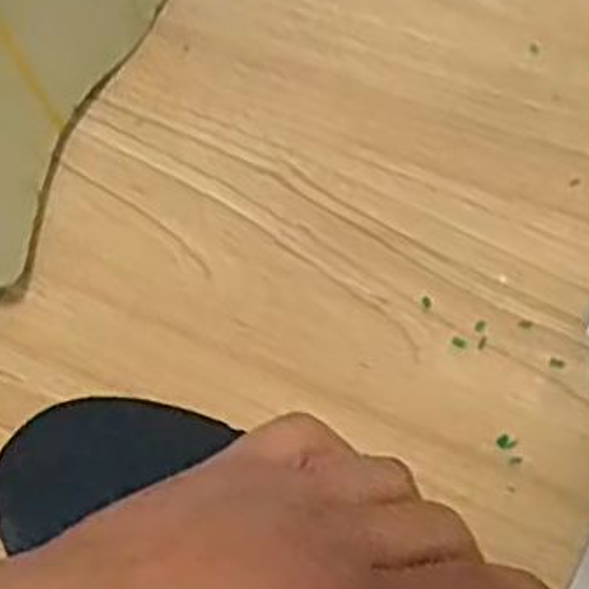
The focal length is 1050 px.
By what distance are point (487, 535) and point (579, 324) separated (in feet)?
0.316

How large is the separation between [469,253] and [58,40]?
0.191 m

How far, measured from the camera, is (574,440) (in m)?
0.366

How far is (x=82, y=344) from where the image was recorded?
38.5 cm

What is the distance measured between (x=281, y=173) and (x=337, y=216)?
3.4 cm

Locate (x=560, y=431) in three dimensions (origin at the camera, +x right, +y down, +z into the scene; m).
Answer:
(0.089, 0.047, 0.368)

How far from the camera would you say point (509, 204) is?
0.437 m

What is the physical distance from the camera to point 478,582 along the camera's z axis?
10.06 inches

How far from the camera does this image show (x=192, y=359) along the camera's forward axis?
38.1cm

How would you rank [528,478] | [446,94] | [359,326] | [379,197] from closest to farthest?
[528,478]
[359,326]
[379,197]
[446,94]

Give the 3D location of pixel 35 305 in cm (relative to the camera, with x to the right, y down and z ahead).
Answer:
(-9.9, 0.4, 39.6)

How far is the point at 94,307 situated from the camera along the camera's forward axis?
39.6cm

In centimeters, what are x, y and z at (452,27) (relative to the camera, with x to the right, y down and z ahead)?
(7.1, -12.1, 51.7)

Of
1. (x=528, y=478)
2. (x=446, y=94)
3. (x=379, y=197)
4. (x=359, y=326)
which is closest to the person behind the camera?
(x=528, y=478)

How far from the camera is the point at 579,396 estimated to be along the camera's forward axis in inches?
14.85

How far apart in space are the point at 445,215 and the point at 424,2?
0.471ft

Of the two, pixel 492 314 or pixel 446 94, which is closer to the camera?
pixel 492 314

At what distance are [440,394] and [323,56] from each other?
0.194m

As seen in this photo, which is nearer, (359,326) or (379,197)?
(359,326)

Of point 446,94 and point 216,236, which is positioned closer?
point 216,236

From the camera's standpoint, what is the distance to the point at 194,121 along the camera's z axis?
1.531ft

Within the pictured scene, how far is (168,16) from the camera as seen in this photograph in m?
0.507

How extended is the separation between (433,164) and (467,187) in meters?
0.019
